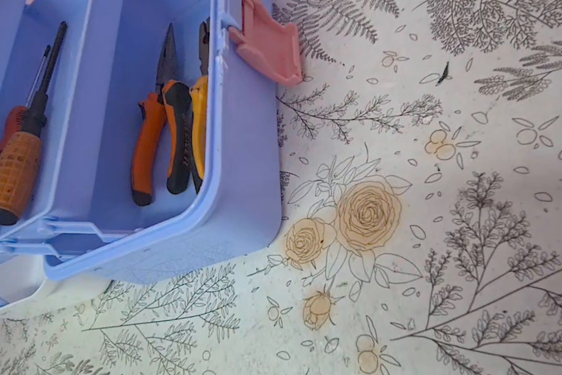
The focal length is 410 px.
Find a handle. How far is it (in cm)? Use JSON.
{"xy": [150, 107], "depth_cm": 35.2}
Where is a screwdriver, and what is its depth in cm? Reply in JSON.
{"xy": [16, 169], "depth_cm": 28.6}
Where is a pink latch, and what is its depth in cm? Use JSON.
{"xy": [269, 41], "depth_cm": 28.2}
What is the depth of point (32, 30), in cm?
37.0
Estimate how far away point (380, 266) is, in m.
0.215
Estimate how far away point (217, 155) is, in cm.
20.5
